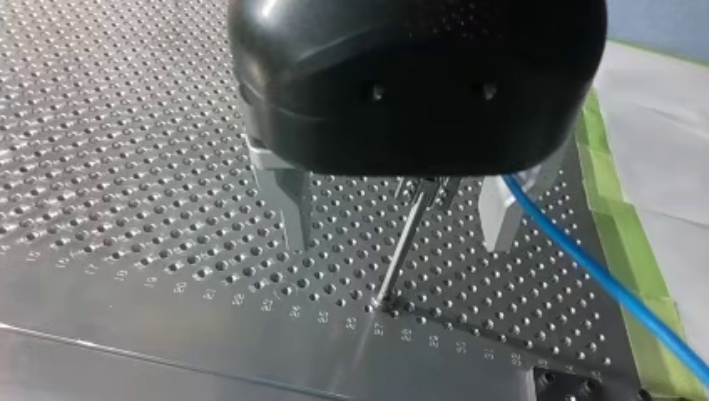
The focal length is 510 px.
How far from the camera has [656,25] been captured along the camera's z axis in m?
0.888

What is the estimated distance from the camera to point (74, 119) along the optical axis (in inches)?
17.51

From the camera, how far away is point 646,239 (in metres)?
0.480

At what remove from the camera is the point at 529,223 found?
46.5cm

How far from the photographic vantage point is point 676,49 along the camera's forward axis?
2.870 ft

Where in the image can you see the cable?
[604,276]

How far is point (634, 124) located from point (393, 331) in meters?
0.474

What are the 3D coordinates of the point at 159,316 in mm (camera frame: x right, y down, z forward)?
(-130, 65, 330)

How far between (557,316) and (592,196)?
17.2 centimetres

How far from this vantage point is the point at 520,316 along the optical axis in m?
0.387

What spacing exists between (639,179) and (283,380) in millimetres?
446

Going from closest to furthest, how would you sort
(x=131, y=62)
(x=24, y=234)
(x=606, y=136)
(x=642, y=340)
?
(x=24, y=234) < (x=642, y=340) < (x=131, y=62) < (x=606, y=136)

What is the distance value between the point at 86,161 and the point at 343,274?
0.229 meters

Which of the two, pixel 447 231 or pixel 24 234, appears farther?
pixel 447 231

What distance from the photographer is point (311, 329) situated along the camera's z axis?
0.345 meters

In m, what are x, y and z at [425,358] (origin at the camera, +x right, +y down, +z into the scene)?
(0.045, 0.097, 0.347)

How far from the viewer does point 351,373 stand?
1.079 feet

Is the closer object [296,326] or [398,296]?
[296,326]
